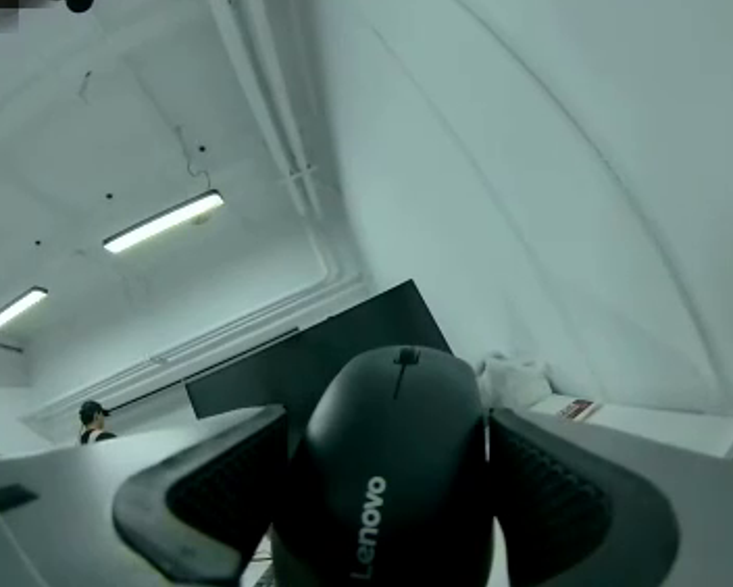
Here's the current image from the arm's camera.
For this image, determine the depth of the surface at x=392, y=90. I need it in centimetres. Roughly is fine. roughly 96 cm
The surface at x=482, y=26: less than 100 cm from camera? yes
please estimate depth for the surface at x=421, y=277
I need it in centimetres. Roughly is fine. roughly 171 cm
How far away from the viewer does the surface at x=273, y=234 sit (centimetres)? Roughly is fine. roughly 355 cm
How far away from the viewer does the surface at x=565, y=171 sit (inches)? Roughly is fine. roughly 18 in
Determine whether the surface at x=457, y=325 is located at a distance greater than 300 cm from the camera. no
